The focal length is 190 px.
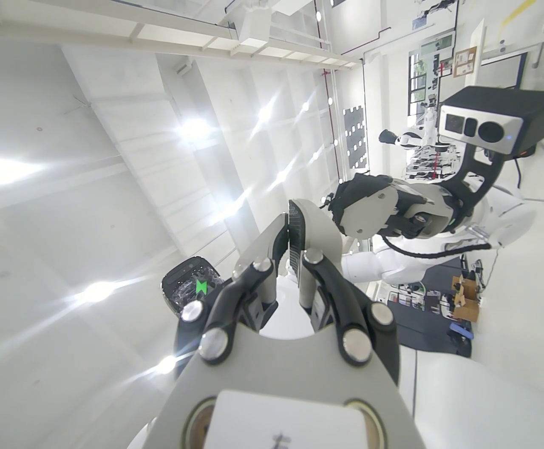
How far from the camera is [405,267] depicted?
479 mm

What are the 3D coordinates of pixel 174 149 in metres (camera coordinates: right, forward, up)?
(-1.618, 2.679, 0.862)

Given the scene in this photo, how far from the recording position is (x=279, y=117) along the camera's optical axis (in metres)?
4.467

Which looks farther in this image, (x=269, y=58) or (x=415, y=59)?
(x=415, y=59)

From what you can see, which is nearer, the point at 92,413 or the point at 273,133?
the point at 92,413

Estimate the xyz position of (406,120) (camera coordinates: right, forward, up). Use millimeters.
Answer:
(3317, 5299, 2509)

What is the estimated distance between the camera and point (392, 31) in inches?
187.97

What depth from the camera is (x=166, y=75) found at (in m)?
2.744

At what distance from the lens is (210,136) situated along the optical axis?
10.446 feet

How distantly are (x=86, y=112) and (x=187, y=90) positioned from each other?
1.357 metres

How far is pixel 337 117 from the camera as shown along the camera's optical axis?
248.64 inches

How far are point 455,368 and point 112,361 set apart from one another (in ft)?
11.793

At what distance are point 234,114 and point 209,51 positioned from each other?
35.80 inches

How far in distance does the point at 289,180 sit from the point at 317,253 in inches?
191.40

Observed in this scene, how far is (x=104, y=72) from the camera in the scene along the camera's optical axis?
79.44 inches

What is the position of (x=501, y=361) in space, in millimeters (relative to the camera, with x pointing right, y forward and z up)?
(1703, 1502, -1207)

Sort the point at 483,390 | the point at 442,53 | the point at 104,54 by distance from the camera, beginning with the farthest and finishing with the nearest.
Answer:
the point at 442,53
the point at 104,54
the point at 483,390

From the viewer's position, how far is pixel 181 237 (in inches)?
111.69

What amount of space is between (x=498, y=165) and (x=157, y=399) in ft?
14.114

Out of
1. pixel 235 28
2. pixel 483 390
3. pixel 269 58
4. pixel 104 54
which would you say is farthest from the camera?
pixel 269 58

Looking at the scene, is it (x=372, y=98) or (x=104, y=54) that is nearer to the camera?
(x=104, y=54)

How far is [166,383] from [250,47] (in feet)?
16.946

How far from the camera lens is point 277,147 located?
4.444 meters
